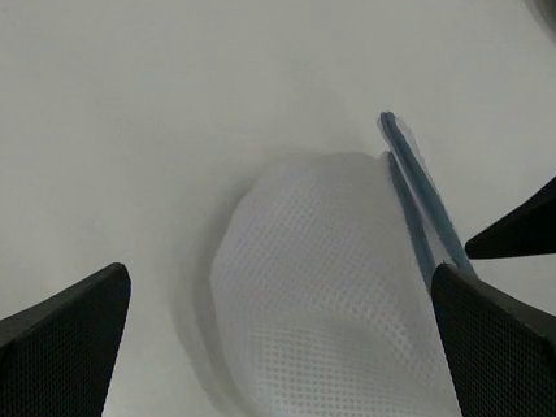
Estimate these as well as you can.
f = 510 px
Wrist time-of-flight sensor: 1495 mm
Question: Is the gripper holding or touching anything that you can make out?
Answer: It doesn't appear to be gripping anything, as its two dark fingers are spread wide apart, though the right one overlaps the blue-grey strips in the view.

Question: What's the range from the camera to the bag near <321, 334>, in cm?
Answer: Looks like 26.5 centimeters.

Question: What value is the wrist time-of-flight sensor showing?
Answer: The wrist time-of-flight sensor is showing 1495 mm.

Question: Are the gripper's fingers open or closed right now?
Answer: Wide open

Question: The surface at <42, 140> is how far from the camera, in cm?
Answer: 29.5 centimeters from the camera.

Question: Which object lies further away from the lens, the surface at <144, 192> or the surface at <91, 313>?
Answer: the surface at <144, 192>

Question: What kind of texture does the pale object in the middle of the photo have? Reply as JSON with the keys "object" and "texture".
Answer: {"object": "pale object in the middle", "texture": "fine mesh-like grid"}

